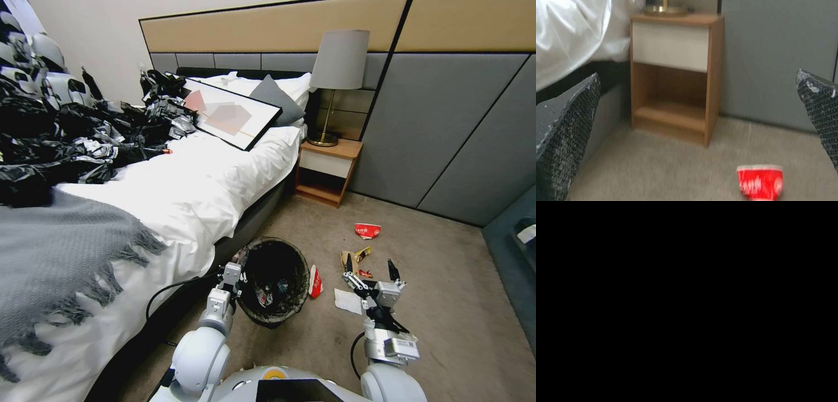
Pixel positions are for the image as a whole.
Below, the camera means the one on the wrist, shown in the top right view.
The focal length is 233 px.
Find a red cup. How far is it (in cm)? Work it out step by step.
Position in the image: (761, 186)
Edges: (740, 188), (783, 186)
Span in the image = √((783 − 740)² + (188 − 186)²) = 43 px
Actual span ≈ 15.4 cm
Distance from the camera = focal length × actual span / span in the image = 233 × 15.4 / 43 = 83.4 cm
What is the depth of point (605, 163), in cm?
93.8
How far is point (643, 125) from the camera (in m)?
1.143
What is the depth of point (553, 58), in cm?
64.6
